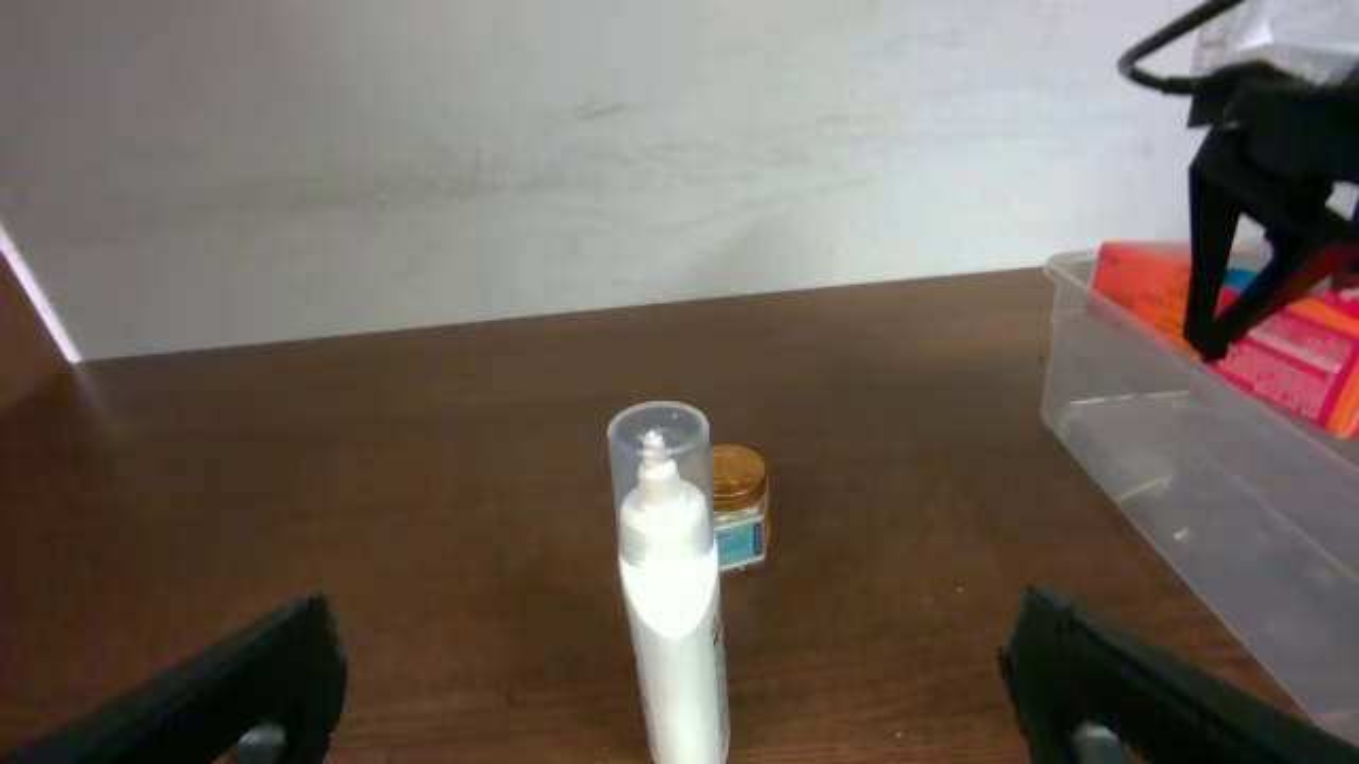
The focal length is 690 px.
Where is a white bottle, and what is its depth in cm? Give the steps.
Position in the image: (667, 542)
Edges: (627, 601), (718, 595)
Span in the image = √((718 - 627)² + (601 - 595)²) = 91 px
Real span ≈ 2.7 cm
Depth = focal length × real span / span in the image = 690 × 2.7 / 91 = 20.5 cm
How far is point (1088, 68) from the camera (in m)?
0.551
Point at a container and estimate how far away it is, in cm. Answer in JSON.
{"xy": [1224, 476], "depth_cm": 27.4}
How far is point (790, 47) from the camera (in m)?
0.535
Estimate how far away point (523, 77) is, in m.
0.537
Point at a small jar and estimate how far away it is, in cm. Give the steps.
Position in the image: (737, 465)
Edges: (737, 447), (743, 568)
Span in the image = √((743 - 737)² + (568 - 447)²) = 121 px
Real span ≈ 5.9 cm
Depth = focal length × real span / span in the image = 690 × 5.9 / 121 = 33.6 cm
